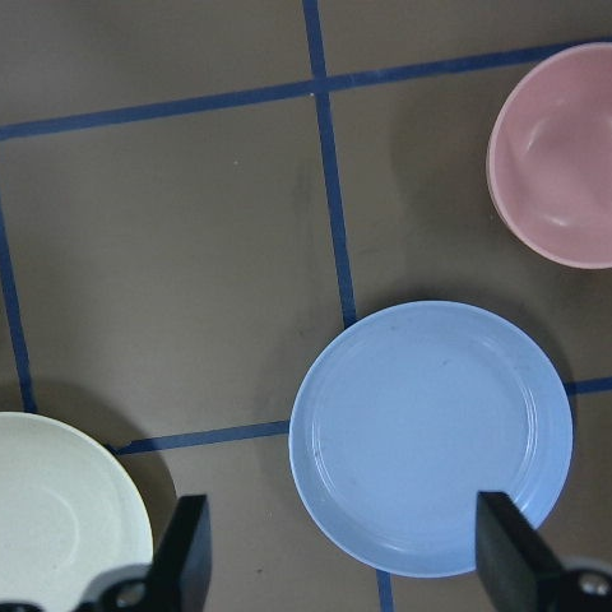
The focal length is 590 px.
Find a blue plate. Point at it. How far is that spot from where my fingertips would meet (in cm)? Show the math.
Where the fingertips would meet: at (342, 523), depth ~ 16.0 cm
Blue plate: at (432, 437), depth ~ 46.0 cm
Ahead = object depth - fingertip depth = 46.0 - 16.0 = 30.0 cm
Right of the fingertips ~ 9.1 cm
Down from the fingertips ~ 4.6 cm
Straight-line distance = sqrt(ahead**2 + right**2 + down**2) = sqrt(30.0**2 + 9.1**2 + 4.6**2) = 31.7 cm
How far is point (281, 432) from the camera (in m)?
0.462
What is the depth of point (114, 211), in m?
0.455
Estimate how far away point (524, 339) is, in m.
0.436
